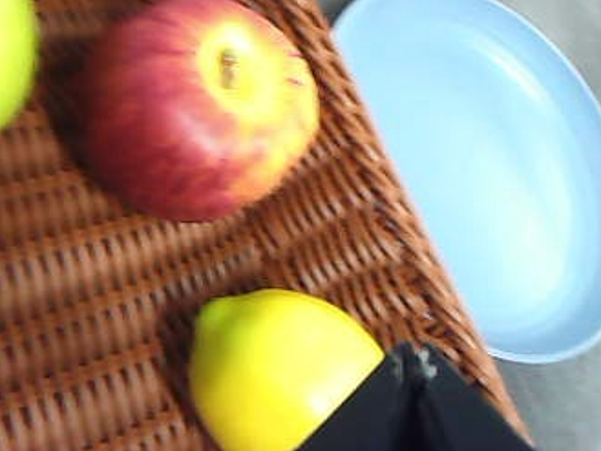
Sliding the basket at 55,311 over to the plate at 492,159 would move it in the image in this vertical direction: up.
If the robot picked up the lemon at 276,373, it would carry it to the plate at 492,159 by moving it to the right in the frame.
In the image, the sideways direction away from the basket at 55,311 for the gripper is right.
In distance from the camera, the lemon at 276,373 compared with the plate at 492,159 is closer.
